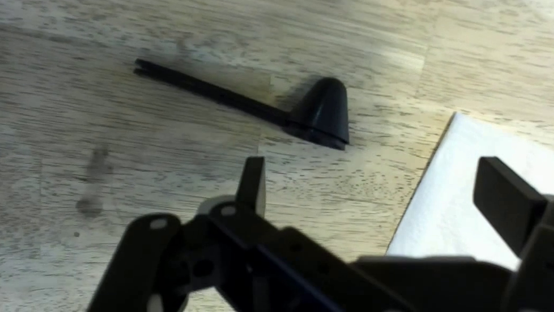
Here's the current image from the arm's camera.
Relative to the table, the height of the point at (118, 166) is 0.0 cm.
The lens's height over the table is 20.6 cm.
